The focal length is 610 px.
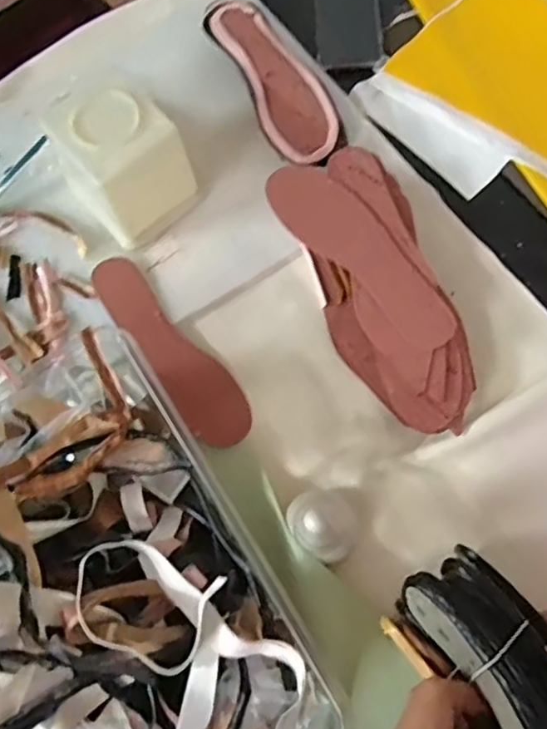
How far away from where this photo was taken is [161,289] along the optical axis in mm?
643

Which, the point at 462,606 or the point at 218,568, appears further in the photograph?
the point at 218,568

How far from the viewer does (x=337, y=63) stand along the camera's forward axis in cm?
72.2

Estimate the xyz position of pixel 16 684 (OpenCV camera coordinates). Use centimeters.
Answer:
(-19.1, 23.8, 45.2)

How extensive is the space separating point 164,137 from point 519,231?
14.86 inches

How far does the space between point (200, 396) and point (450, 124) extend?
16.37 inches

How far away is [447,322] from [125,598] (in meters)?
0.37

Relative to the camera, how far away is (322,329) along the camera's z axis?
0.62m

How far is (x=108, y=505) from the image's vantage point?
1.747 ft

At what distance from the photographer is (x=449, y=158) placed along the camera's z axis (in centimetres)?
67.4

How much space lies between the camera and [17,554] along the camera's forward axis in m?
0.47

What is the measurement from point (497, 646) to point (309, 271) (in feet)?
1.27

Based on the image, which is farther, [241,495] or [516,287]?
[516,287]

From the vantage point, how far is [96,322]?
0.62m

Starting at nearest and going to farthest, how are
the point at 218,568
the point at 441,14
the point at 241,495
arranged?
the point at 218,568 < the point at 241,495 < the point at 441,14

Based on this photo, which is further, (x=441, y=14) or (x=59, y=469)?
(x=441, y=14)

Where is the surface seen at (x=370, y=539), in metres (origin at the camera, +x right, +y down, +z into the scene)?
(0.087, 0.158, 0.545)

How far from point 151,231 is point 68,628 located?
0.40 m

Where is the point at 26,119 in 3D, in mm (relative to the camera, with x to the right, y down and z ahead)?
(-297, -294, 731)

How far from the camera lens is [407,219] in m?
0.61

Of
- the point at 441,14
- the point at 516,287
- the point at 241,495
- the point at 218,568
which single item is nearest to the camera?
the point at 218,568

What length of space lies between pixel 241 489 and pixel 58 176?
0.42 meters

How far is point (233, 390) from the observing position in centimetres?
60.6
